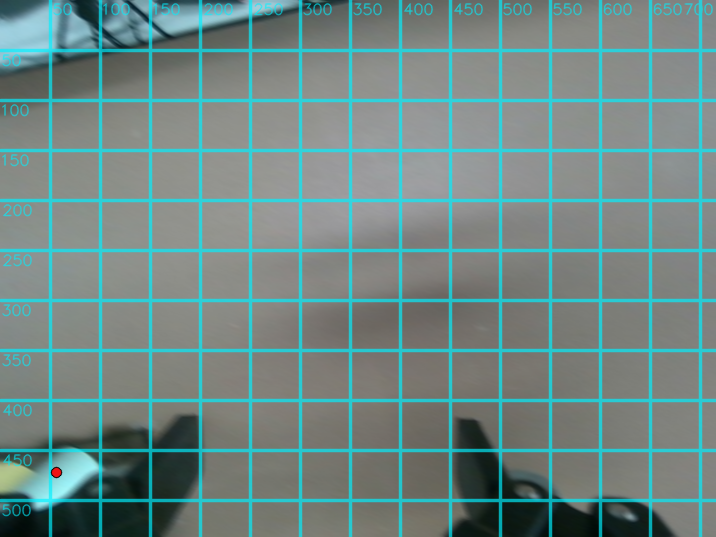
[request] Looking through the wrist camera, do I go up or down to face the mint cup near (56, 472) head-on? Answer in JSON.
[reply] {"result": "down"}
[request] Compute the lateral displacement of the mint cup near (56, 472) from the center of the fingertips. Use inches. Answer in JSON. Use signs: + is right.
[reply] {"right_in": -11.6}
